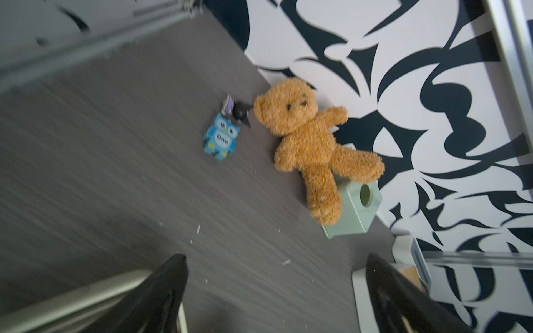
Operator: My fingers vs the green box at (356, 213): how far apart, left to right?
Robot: The lateral move that lines the hand up with the green box at (356, 213) is 18.3 cm right.
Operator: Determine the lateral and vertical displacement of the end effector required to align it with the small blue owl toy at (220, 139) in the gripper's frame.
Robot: The alignment correction needed for the small blue owl toy at (220, 139) in the tool frame is 8.8 cm left and 2.7 cm down.
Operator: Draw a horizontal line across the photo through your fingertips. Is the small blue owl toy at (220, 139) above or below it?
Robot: In the photo, the small blue owl toy at (220, 139) is above the fingertips.
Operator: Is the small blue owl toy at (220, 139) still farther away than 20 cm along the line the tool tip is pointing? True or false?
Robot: true
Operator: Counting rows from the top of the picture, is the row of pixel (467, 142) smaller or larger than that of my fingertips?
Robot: The row number is smaller for pixel (467, 142).
